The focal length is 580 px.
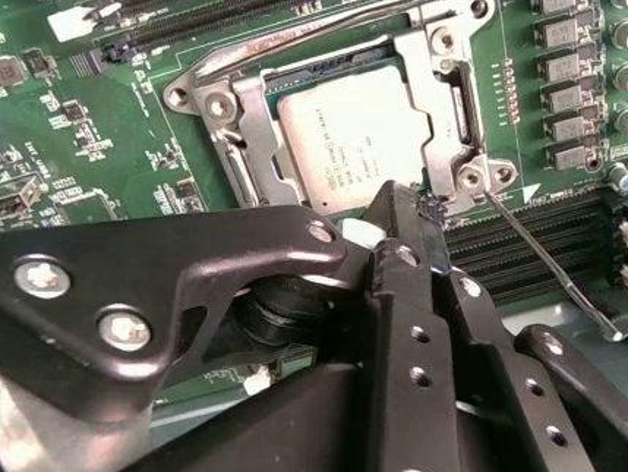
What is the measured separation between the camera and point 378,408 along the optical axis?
0.246 feet

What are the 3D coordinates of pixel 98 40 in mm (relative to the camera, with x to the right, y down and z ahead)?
(-62, -56, 173)

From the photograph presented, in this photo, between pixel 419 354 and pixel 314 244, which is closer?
pixel 419 354

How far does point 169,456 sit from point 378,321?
41mm

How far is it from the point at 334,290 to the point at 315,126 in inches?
3.22

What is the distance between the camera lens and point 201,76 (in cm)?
17.7

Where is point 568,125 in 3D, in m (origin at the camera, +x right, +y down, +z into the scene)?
(0.083, -0.036, 0.182)

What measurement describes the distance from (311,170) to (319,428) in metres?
0.118

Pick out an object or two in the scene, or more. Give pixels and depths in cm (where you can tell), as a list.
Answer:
- thin wire locking lever (555, 270)
- cpu cover (448, 78): 17.6 cm

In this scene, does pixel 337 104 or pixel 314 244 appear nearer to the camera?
pixel 314 244

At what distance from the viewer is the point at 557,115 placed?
18.4 cm

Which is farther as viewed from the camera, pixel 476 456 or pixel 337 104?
pixel 337 104

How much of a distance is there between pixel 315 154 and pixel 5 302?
124 millimetres

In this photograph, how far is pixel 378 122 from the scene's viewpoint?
0.179 meters

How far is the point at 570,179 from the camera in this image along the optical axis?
19.8 centimetres

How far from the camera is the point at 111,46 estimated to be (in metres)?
0.172

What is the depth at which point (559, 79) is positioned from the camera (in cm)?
17.8

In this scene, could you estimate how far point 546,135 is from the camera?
190mm
